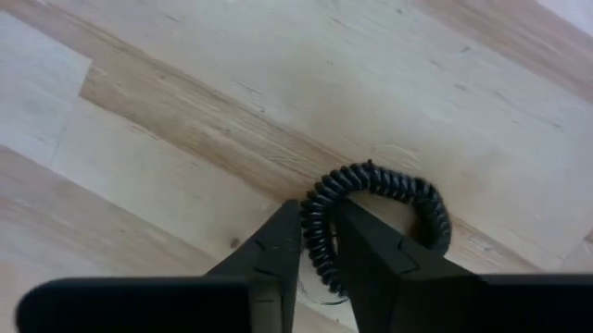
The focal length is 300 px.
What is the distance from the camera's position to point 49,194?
0.390ft

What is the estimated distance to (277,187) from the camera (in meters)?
0.11

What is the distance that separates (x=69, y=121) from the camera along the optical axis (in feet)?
0.37

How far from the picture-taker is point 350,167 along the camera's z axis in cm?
10.6

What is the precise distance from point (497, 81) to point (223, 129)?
0.319ft

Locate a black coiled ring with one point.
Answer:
(384, 186)

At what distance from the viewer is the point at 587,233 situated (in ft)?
0.37

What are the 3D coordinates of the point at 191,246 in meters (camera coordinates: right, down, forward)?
(-0.042, 0.033, 0.121)

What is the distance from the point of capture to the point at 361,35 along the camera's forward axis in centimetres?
10.1

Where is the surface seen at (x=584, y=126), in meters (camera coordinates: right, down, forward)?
(0.102, -0.013, 0.105)

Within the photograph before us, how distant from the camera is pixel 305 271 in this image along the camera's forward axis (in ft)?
0.40

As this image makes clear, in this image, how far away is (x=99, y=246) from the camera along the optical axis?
0.404 ft

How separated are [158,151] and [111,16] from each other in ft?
0.16

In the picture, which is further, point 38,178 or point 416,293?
point 38,178

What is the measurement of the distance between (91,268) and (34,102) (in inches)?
2.74

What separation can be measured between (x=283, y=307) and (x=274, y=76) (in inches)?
2.94

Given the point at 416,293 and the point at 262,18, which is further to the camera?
the point at 262,18
